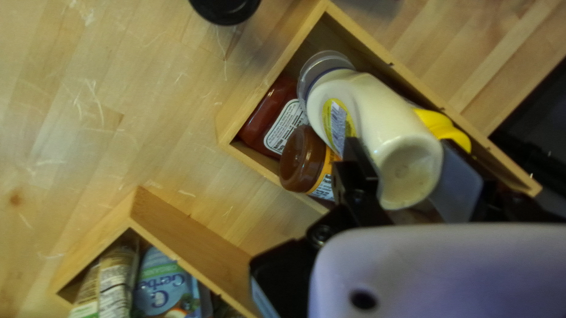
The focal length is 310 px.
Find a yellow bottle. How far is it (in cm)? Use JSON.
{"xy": [445, 126], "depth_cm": 22.1}
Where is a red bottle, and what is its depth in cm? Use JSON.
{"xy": [271, 121], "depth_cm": 27.0}
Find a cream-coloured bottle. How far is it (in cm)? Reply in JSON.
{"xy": [378, 117], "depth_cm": 16.1}
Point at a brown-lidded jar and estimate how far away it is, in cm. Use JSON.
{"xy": [302, 159], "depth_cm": 24.0}
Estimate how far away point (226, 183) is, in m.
0.364
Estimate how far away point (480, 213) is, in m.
0.125
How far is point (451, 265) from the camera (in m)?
0.076
